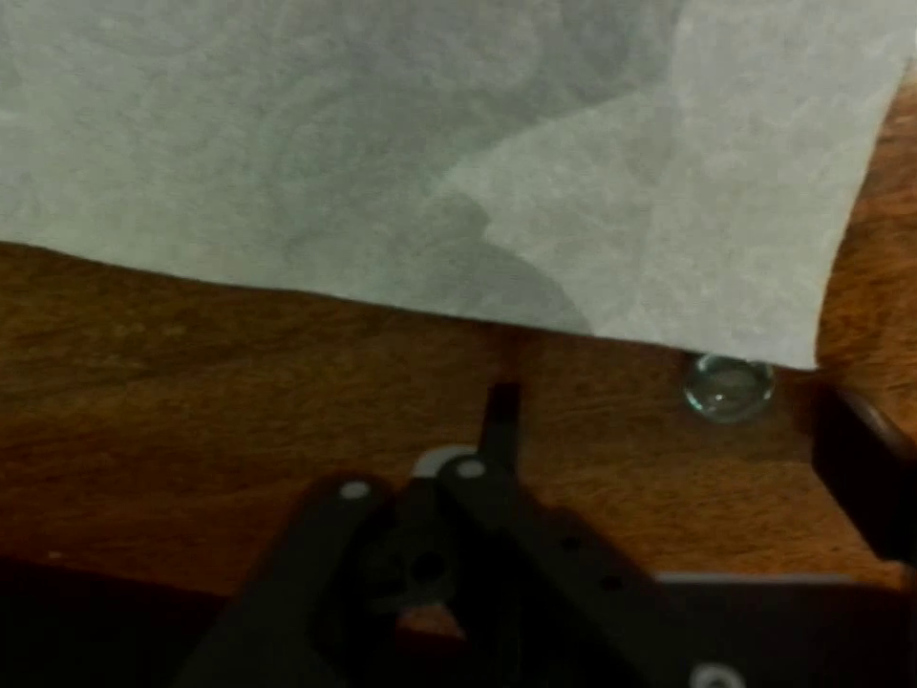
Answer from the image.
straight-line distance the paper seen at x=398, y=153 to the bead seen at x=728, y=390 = 9.0 cm.
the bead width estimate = 2.1 cm.
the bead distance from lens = 16.2 cm.
